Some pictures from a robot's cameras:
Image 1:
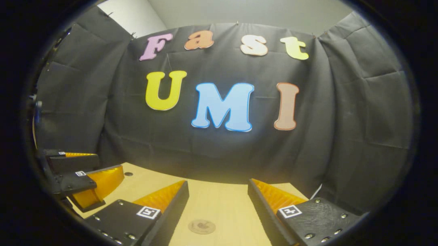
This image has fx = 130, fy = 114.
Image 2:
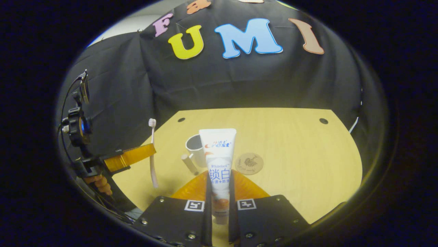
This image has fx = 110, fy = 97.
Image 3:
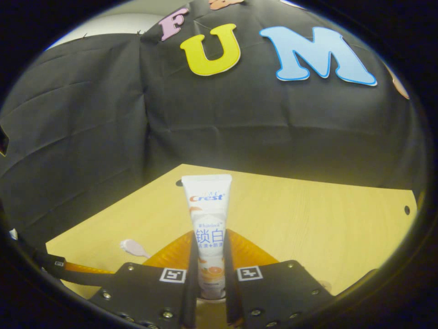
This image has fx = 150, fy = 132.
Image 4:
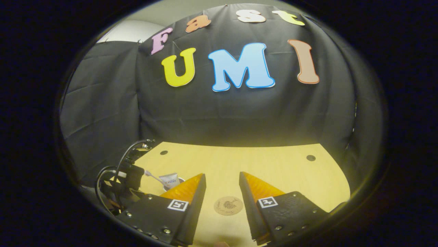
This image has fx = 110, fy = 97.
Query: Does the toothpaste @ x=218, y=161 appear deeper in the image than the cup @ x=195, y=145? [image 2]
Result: No
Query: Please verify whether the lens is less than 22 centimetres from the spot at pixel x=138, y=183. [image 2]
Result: No
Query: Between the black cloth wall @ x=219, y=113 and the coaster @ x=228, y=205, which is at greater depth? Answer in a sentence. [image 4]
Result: Of the black cloth wall @ x=219, y=113 and the coaster @ x=228, y=205, the more distant from the viewpoint is the black cloth wall.
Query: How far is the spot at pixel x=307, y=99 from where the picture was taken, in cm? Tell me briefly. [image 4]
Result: The depth of the spot at pixel x=307, y=99 is 41.0 centimetres.
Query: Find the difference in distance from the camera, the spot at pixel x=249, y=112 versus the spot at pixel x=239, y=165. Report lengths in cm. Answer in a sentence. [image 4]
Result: The depth of the spot at pixel x=249, y=112 minus the depth of the spot at pixel x=239, y=165 comes out to 12.8 centimetres.
